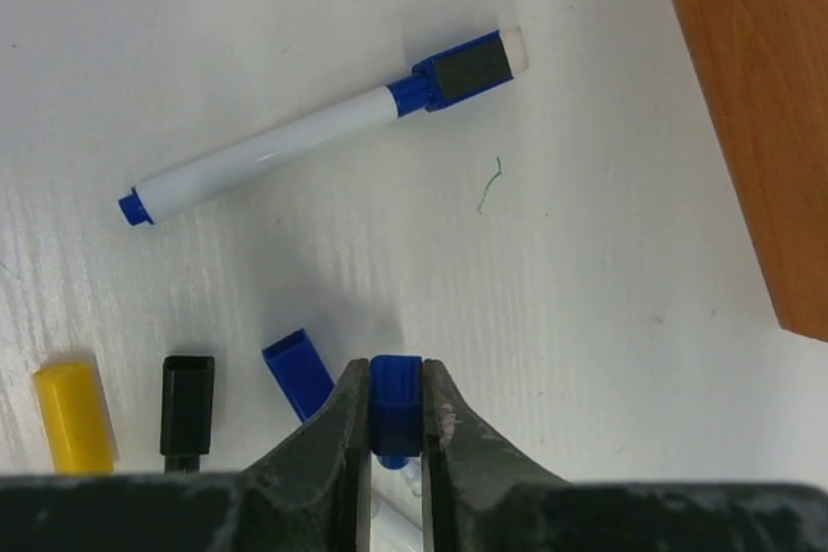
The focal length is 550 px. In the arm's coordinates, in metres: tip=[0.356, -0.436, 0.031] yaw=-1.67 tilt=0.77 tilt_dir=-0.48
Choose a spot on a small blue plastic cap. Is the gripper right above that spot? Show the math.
Small blue plastic cap: pixel (398, 388)
Going straight down, the gripper lands at: (380, 357)
Error right in the picture ≈ -0.009 m (measured parallel to the ground, though from here the point appears right of the landing spot)
Error up in the picture ≈ 0.005 m (measured parallel to the ground, though from here the point appears below the landing spot)
Picture right, in the arm's axes = (cos(yaw), sin(yaw)) = (cos(-1.67), sin(-1.67)) = (-0.099, -0.995)
Picture up, in the arm's axes = (-sin(yaw), cos(yaw)) = (0.995, -0.099)
Move = error right × picture right + error up × picture up = -0.009 × (-0.099, -0.995) + 0.005 × (0.995, -0.099) = (0.006, 0.008) m
New position = tip + move = (0.356, -0.436) + (0.006, 0.008) = (0.362, -0.428) m
Length of the move = √(0.006² + 0.008²) = 0.010 m
Lined up (within 0.02 m)? 0.010 < 0.02, so yes
